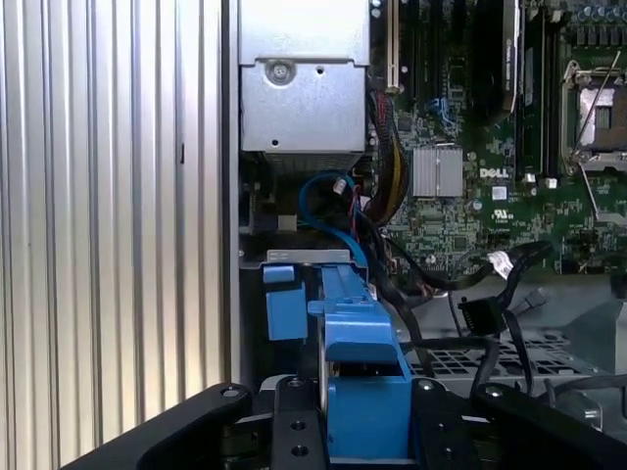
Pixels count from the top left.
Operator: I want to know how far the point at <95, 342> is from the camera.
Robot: 0.366 meters
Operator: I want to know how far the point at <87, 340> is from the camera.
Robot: 0.362 meters
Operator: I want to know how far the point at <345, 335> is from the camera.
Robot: 0.108 meters
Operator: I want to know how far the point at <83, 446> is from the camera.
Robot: 0.365 meters
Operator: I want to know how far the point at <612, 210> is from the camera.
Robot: 0.352 meters
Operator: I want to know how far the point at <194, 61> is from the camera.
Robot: 0.359 meters
